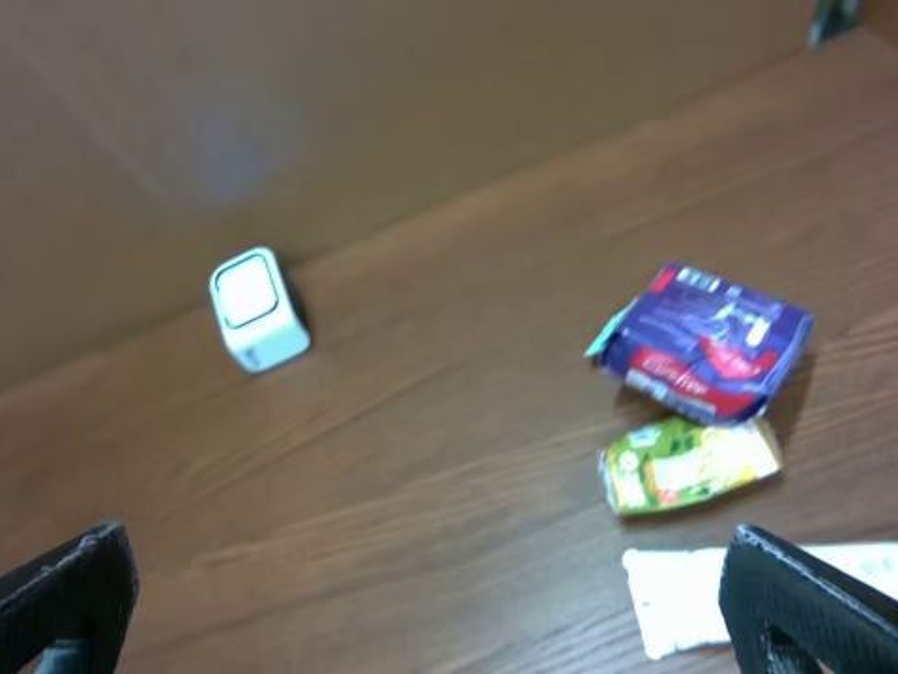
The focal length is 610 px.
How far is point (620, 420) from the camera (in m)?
0.56
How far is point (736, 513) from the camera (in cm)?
48.7
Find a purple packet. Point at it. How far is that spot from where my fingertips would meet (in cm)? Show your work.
Where the fingertips would meet: at (423, 557), depth ≈ 9.5 cm
Purple packet: at (702, 345), depth ≈ 47.3 cm
Ahead = object depth − fingertip depth = 47.3 − 9.5 = 37.8 cm
Right of the fingertips ≈ 21.7 cm
Down from the fingertips ≈ -2.6 cm
Straight-line distance = √(ahead² + right² + down²) = √(37.8² + 21.7² + (-2.6)²) = 43.7 cm
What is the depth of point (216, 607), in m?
0.60
